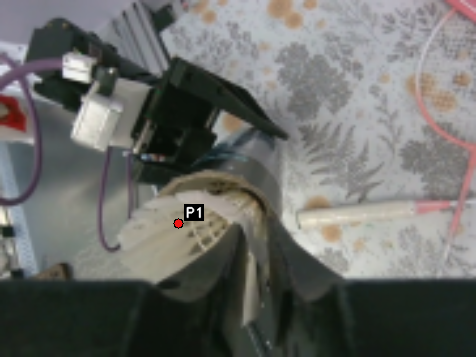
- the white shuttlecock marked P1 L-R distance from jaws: Left 3.7 cm.
